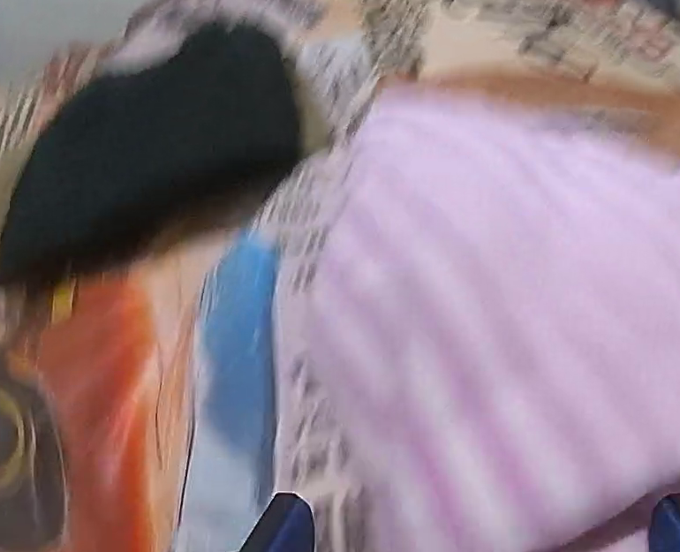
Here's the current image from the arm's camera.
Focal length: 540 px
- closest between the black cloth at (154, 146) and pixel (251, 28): The black cloth at (154, 146)
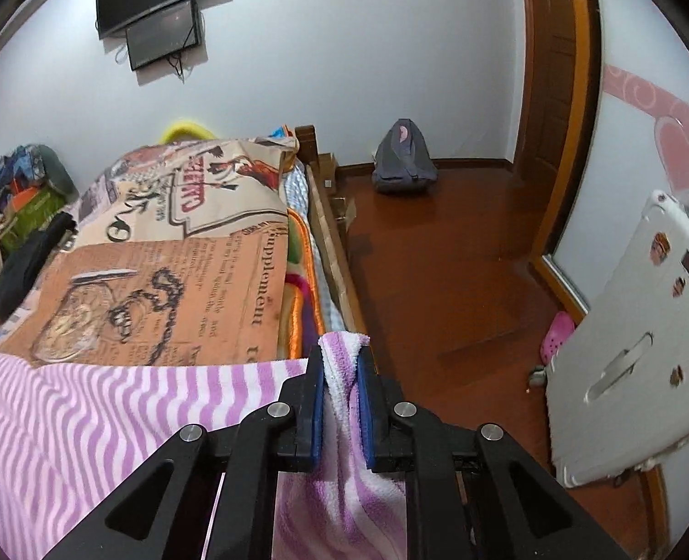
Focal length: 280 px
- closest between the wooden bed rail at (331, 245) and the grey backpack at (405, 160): The wooden bed rail
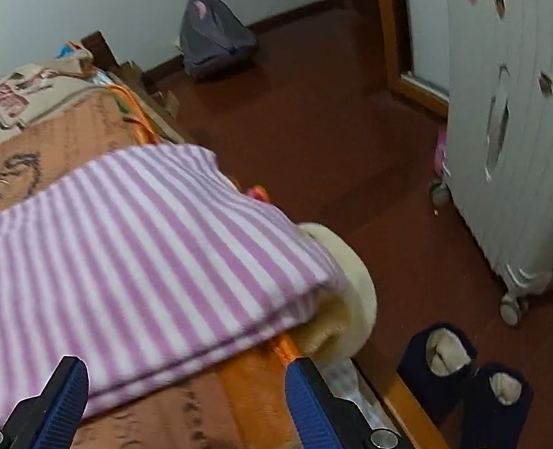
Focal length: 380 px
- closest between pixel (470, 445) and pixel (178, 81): Pixel (470, 445)
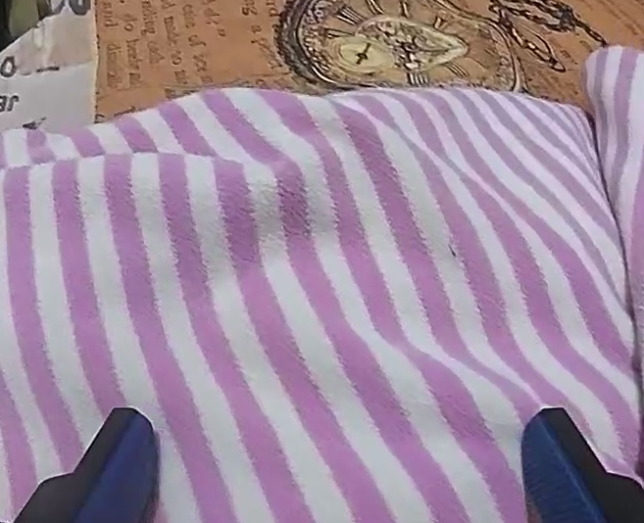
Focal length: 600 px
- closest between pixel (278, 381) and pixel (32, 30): Pixel (278, 381)
